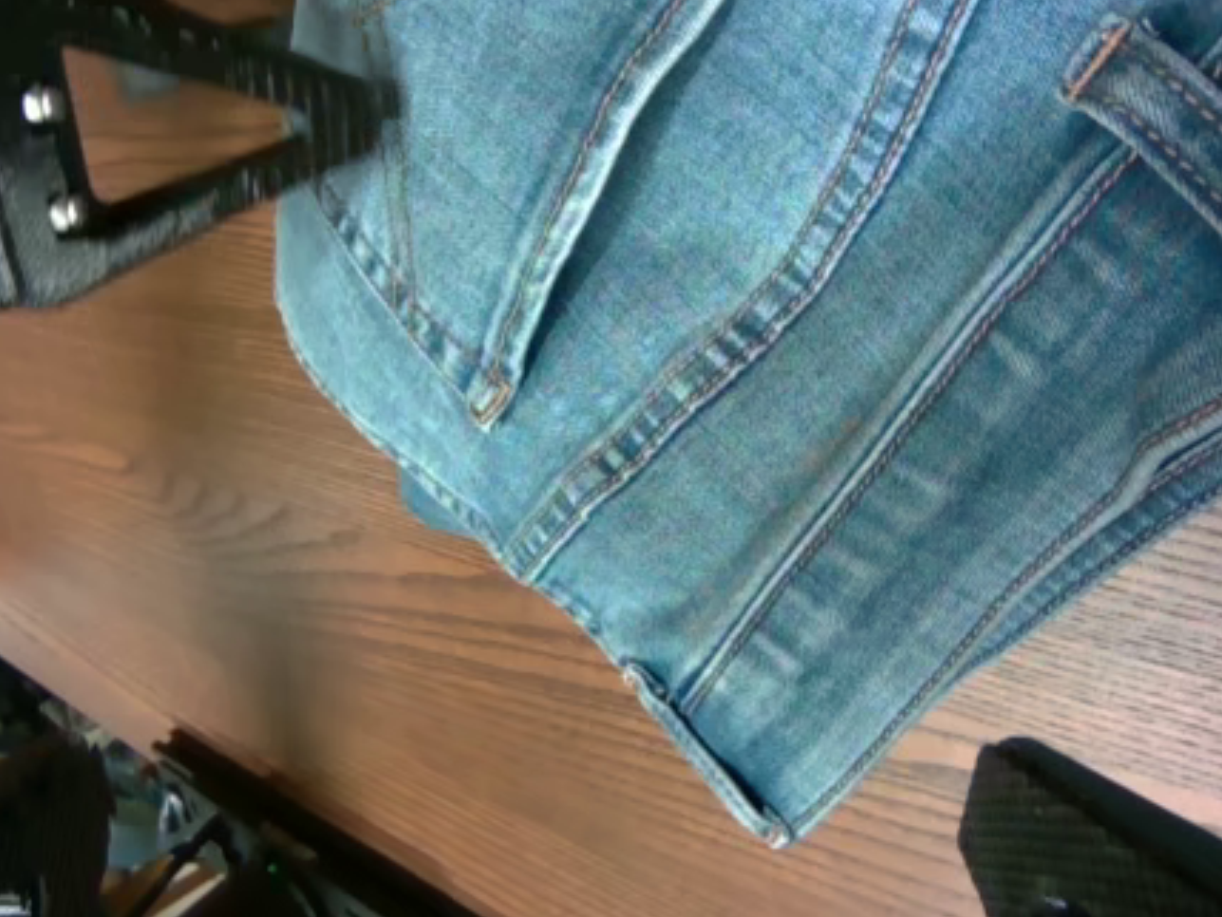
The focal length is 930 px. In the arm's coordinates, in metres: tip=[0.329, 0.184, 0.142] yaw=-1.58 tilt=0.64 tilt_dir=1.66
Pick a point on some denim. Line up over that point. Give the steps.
Denim: pixel (858, 254)
Where the gripper would land: (927, 373)
Offset right in the picture ≈ -0.019 m
Offset up in the picture ≈ 0.022 m
Picture right, in the arm's axes = (cos(yaw), sin(yaw)) = (cos(-1.58), sin(-1.58)) = (-0.009, -1.000)
Picture up, in the arm's axes = (-sin(yaw), cos(yaw)) = (1.000, -0.009)
Move = offset right × picture right + offset up × picture up = -0.019 × (-0.009, -1.000) + 0.022 × (1.000, -0.009) = (0.022, 0.019) m
New position = tip + move = (0.329, 0.184) + (0.022, 0.019) = (0.351, 0.203) m
Length of the move = √(0.022² + 0.019²) = 0.029 m
Lined up to begin with (within 0.02 m)? 0.029 ≥ 0.02, so no
